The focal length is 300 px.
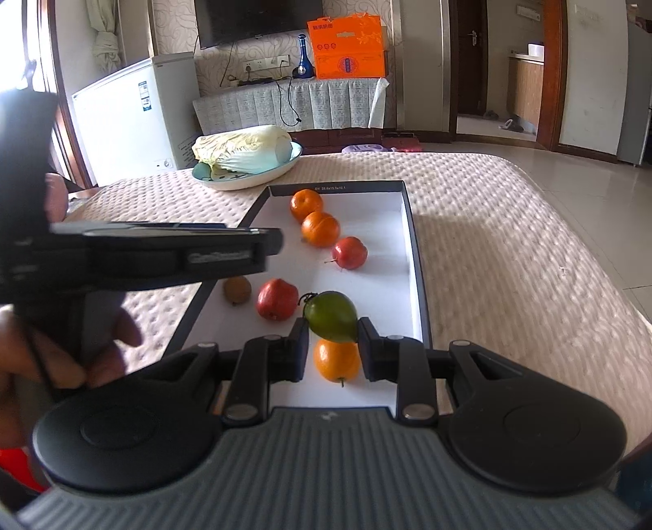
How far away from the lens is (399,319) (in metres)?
0.24

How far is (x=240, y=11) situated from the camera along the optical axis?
152.5 cm

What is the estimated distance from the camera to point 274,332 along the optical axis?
0.773 feet

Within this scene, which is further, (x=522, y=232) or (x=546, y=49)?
(x=546, y=49)

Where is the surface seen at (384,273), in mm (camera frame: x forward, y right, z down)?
(281, 50, 22)

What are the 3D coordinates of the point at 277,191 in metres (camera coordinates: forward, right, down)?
(0.377, -0.068, -0.076)

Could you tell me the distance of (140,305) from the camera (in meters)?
0.27

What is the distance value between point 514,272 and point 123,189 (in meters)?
0.75

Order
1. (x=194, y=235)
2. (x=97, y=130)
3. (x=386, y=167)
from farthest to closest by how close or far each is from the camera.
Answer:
(x=97, y=130), (x=386, y=167), (x=194, y=235)

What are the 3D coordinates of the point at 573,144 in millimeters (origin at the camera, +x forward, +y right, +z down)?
(1859, 2086, -915)

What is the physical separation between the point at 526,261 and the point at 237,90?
6.087ft

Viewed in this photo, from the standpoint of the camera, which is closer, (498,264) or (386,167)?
(498,264)

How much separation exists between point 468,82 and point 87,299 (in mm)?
3605

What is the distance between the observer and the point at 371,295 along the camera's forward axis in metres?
0.26

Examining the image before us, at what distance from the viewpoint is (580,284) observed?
0.763 ft

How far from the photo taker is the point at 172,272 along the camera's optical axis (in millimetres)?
104

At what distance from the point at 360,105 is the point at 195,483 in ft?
5.92

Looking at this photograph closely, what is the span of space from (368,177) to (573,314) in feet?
1.16

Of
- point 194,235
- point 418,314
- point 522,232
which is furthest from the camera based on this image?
point 522,232

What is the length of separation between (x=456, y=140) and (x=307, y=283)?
224.4cm

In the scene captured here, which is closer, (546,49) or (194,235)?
(194,235)

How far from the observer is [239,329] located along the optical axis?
240 millimetres

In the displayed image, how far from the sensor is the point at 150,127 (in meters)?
1.54
